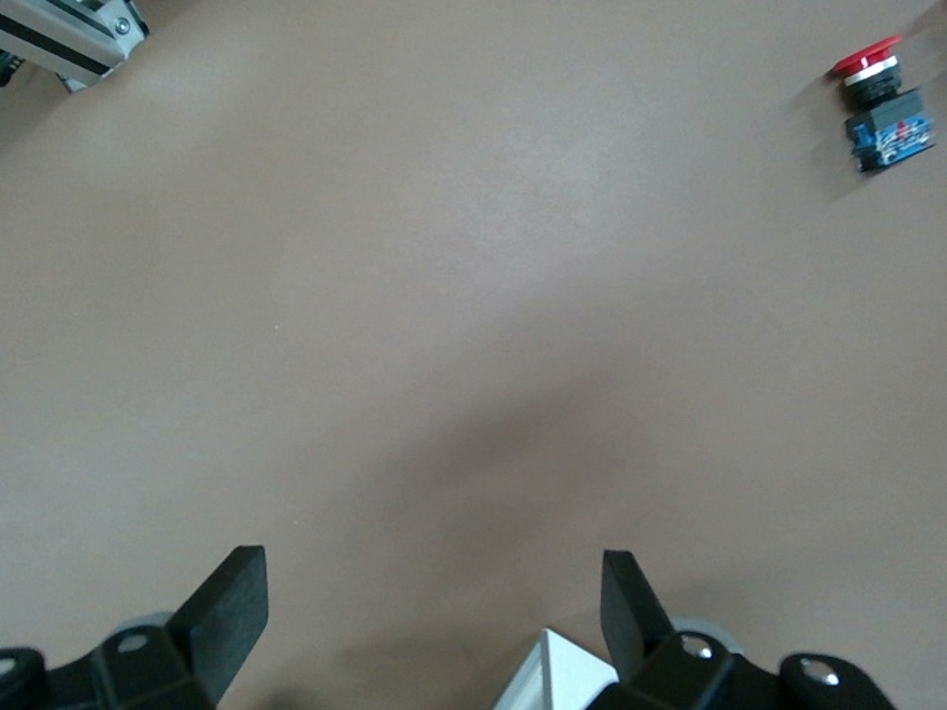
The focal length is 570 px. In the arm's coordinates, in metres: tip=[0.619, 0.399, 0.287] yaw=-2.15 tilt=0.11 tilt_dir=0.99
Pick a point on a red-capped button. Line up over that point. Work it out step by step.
Red-capped button: pixel (881, 111)
Going straight down, the gripper lands at: (500, 390)
Gap right in the picture ≈ 0.255 m
Gap up in the picture ≈ 0.193 m
Picture right, in the arm's axes = (cos(yaw), sin(yaw)) = (cos(-2.15), sin(-2.15)) = (-0.547, -0.837)
Picture up, in the arm's axes = (-sin(yaw), cos(yaw)) = (0.837, -0.547)
Move = gap right × picture right + gap up × picture up = 0.255 × (-0.547, -0.837) + 0.193 × (0.837, -0.547) = (0.022, -0.319) m
Goal = tip + move = (0.619, 0.399) + (0.022, -0.319) = (0.641, 0.080) m
Length of the move = √(0.022² + (-0.319)²) = 0.320 m
Already lined up (within 0.02 m)? 0.320 ≥ 0.02, so no
